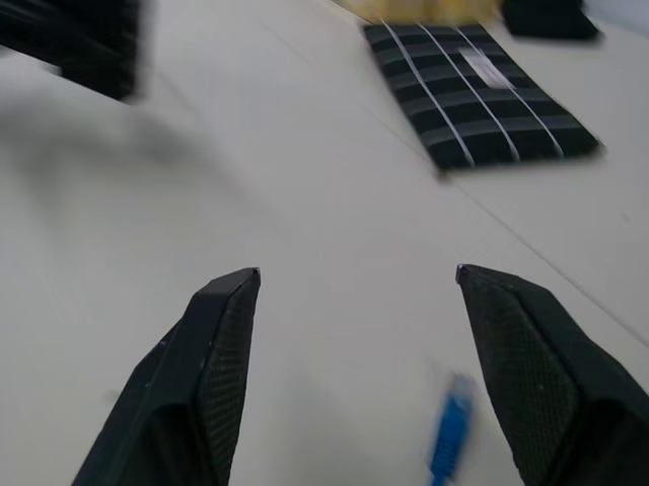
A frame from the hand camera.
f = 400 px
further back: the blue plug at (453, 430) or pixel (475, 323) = the blue plug at (453, 430)
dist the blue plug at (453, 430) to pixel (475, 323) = 9 cm
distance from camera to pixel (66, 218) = 23 cm
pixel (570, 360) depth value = 6 cm
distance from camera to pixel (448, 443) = 16 cm
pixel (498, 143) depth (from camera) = 29 cm
